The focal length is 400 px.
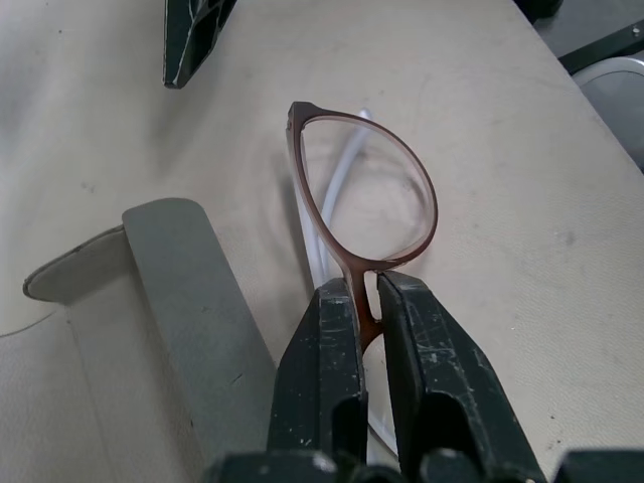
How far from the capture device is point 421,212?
13.9 centimetres

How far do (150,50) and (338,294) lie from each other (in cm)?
14.7

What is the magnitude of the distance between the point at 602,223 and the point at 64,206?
193 millimetres

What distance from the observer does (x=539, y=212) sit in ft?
0.44

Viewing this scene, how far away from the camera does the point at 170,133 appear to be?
0.16 metres

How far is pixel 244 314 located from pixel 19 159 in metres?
0.13

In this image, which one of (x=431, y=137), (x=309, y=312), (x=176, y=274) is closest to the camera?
(x=309, y=312)

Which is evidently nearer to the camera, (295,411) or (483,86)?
(295,411)

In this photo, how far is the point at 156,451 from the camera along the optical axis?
120mm

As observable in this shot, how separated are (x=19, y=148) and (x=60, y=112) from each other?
0.072ft

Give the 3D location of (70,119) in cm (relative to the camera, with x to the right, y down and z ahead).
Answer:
(-10.4, -5.1, 16.4)

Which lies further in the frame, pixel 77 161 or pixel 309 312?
pixel 77 161

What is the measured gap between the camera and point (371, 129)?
14.7 centimetres

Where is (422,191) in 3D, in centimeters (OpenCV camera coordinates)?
(3.6, -1.8, 14.2)

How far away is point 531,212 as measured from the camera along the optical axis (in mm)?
134

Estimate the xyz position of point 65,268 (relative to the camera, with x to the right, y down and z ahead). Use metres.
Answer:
(-0.082, 0.008, 0.126)

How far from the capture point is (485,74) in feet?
0.50

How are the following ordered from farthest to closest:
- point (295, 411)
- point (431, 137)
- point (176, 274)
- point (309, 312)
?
1. point (431, 137)
2. point (176, 274)
3. point (309, 312)
4. point (295, 411)

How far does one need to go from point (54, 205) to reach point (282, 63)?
10.6 centimetres

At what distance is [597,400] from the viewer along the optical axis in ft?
0.38

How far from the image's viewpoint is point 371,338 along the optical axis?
0.10 metres

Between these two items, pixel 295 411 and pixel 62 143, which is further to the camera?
pixel 62 143

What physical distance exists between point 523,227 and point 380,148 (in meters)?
0.06
